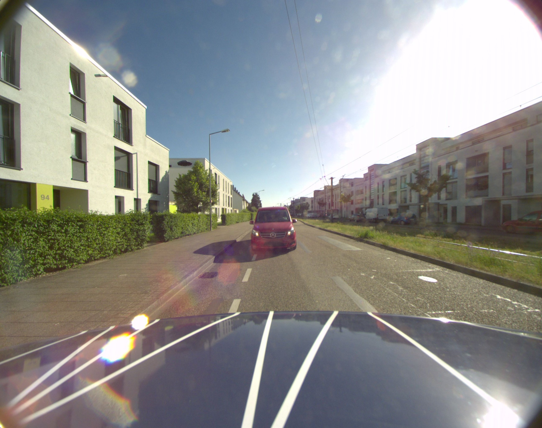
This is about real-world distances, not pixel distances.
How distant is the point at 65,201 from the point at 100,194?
133cm

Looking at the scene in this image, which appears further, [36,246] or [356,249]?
[356,249]

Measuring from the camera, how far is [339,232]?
44.0ft

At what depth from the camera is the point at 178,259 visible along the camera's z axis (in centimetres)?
687

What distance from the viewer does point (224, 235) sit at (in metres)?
14.1

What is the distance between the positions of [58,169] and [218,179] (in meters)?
25.0

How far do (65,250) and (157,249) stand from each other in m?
3.69

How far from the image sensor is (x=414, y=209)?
109ft

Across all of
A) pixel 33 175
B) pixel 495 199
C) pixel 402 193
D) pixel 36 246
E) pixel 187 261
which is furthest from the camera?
pixel 402 193

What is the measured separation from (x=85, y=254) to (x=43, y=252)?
37.9 inches

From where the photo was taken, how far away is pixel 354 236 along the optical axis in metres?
11.2

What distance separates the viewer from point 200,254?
25.3 ft

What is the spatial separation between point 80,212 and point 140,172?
470 cm

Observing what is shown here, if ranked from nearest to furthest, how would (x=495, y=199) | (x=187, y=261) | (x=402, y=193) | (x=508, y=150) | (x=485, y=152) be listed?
(x=187, y=261), (x=495, y=199), (x=508, y=150), (x=485, y=152), (x=402, y=193)

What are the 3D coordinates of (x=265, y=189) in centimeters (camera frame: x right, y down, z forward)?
(-214, -805, 5784)

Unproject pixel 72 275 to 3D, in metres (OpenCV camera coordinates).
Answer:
(-5.17, 1.53, 4.92)

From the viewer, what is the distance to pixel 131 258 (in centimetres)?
668

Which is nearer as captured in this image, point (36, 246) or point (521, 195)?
point (36, 246)

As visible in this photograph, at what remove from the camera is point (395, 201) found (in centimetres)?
3850

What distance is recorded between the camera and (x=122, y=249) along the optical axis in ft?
22.4

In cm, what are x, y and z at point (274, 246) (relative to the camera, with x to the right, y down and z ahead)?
(8, 118, 738)

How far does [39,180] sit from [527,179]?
36.2 m

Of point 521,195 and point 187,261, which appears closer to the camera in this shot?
point 187,261
